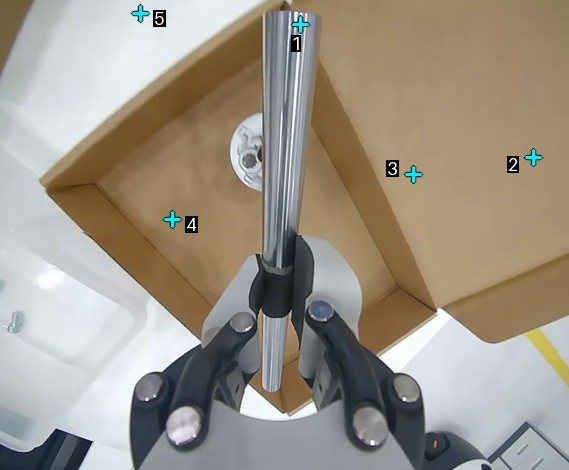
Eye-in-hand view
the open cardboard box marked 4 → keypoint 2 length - 34 cm
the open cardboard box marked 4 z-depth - 25 cm
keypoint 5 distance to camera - 20 cm
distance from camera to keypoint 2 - 20 cm
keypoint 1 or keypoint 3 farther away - Keypoint 3
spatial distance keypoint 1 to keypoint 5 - 22 cm
